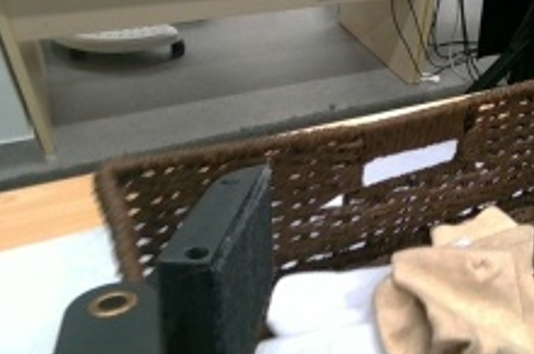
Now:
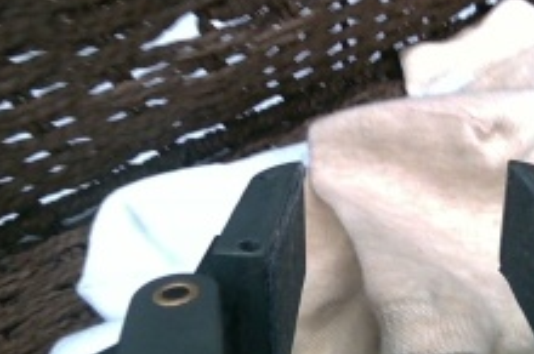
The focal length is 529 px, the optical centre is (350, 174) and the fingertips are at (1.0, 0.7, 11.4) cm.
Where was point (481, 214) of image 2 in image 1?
[473, 305]
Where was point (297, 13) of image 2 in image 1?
[387, 201]
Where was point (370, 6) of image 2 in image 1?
[419, 202]
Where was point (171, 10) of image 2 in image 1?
[335, 193]
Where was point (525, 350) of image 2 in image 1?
out of view
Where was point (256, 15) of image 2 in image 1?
[368, 200]
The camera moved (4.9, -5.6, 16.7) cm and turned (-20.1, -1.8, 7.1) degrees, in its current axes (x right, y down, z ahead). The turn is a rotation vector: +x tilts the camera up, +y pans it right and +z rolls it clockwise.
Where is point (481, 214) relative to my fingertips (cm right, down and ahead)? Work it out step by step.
In image 1: (473, 305)
Lens distortion: small
Without the rotation = (473, 305) rotated by (20.1, 1.8, -7.1) degrees = (492, 100)
Parallax in y = 100 - 214 = -114 px
Pixels from centre = 100 - 174 = -74 px
Depth = (focal length * move down - pixels from centre * move ahead) / parallax = (529 * (-5.6) - (-74) * 16.7) / (-114) = (-2962.4 - (-1235.8)) / (-114) = -1726.6 / (-114) = 15.1 cm
Right of the camera = (x - centre x) * depth / focal length = (481 - 350) * 15.1 / 529 = 3.7 cm
Down from the camera = (y - centre y) * depth / focal length = (214 - 174) * 15.1 / 529 = 1.1 cm
Offset = (right, down, depth) - fingertips = (3.7, 1.1, 15.1) - (1.0, 0.7, 11.4) = (2.7, 0.4, 3.7) cm
Between the fingers? no
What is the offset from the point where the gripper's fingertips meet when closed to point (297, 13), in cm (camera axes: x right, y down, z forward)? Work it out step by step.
In image 1: (387, 201)
Lens distortion: small
Without the rotation = (387, 201) rotated by (20.1, 1.8, -7.1) degrees = (397, 4)
Parallax in x = 397 - 297 = 100 px
Pixels from centre = 397 - 350 = 47 px
Depth = (focal length * move right - pixels from centre * move ahead) / parallax = (529 * 4.9 - 47 * 16.7) / 100 = (2592.1 - 784.9) / 100 = 1807.2 / 100 = 18.1 cm
Right of the camera = (x - centre x) * depth / focal length = (297 - 350) * 18.1 / 529 = -1.8 cm
Down from the camera = (y - centre y) * depth / focal length = (13 - 174) * 18.1 / 529 = -5.5 cm
Offset = (right, down, depth) - fingertips = (-1.8, -5.5, 18.1) - (1.0, 0.7, 11.4) = (-2.8, -6.2, 6.7) cm
Between the fingers? no
